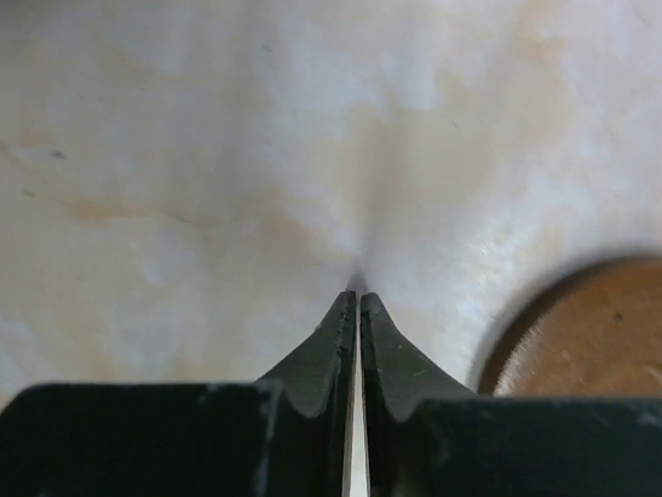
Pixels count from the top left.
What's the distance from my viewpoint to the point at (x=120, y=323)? It's 0.150 meters away.
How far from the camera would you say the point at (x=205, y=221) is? About 0.145 meters.
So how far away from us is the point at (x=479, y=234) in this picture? Maybe 0.150 meters.
